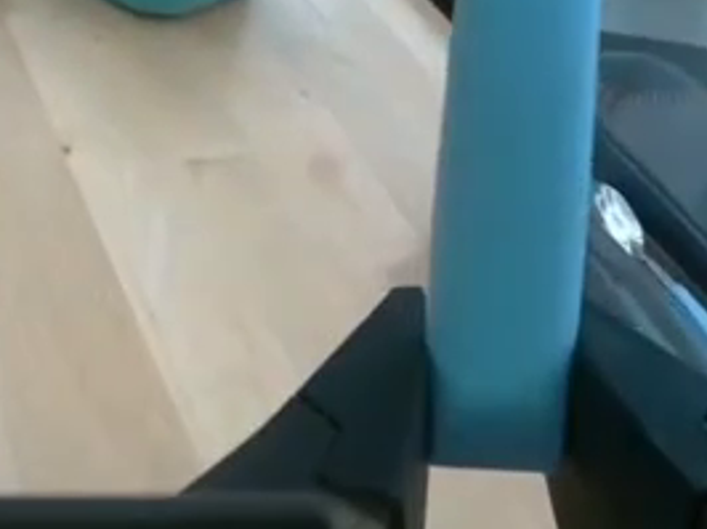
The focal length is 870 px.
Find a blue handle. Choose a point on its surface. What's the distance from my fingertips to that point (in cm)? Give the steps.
Where the fingertips would meet: pixel (478, 317), depth ~ 10.9 cm
Blue handle: pixel (519, 9), depth ~ 8.5 cm
Forward = object depth - fingertip depth = 8.5 - 10.9 = -2.4 cm
Right of the fingertips ~ 0.2 cm
Down from the fingertips ~ -3.4 cm
Distance = sqrt(forward**2 + right**2 + down**2) = sqrt((-2.4)**2 + 0.2**2 + (-3.4)**2) = 4.2 cm
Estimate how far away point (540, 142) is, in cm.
8.3
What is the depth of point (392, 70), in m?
0.495
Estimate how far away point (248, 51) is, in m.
0.438
